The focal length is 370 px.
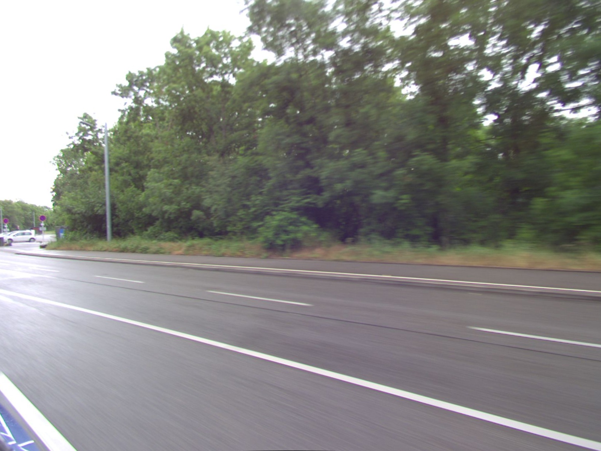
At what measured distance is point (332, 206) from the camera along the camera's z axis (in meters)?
18.1

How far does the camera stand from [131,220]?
26.5 meters

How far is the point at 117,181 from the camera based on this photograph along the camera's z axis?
29698 mm

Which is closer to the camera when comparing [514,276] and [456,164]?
[514,276]

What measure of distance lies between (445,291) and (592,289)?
9.32 feet

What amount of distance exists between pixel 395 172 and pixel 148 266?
1116 centimetres

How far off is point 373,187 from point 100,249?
19584mm

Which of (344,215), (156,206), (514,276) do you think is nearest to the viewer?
(514,276)

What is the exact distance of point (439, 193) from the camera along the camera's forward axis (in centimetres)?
1416

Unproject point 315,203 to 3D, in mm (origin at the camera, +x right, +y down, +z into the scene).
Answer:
(661, -939, 16894)

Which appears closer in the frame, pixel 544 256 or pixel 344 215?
pixel 544 256

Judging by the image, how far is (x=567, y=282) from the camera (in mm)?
8695

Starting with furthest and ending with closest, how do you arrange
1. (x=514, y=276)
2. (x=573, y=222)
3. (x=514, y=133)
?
(x=514, y=133)
(x=573, y=222)
(x=514, y=276)

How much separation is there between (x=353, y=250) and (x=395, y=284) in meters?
4.26

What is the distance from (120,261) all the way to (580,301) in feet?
60.8

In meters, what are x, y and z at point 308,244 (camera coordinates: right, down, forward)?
(0.35, 0.76, 15.93)

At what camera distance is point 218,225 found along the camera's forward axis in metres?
20.5

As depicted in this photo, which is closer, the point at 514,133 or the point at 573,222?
the point at 573,222

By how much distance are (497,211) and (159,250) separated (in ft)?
55.9

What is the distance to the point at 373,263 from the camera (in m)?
13.3

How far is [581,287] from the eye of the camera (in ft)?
26.7

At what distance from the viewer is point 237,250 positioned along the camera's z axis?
1750cm

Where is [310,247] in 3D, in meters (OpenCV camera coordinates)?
(0.41, 0.88, 15.70)
